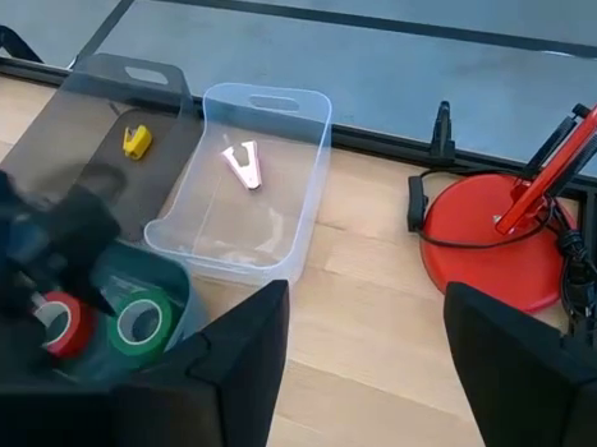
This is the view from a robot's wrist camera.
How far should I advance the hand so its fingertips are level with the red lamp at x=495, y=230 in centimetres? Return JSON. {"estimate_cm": 24.4}
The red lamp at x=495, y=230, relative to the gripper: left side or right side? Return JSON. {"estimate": "right"}
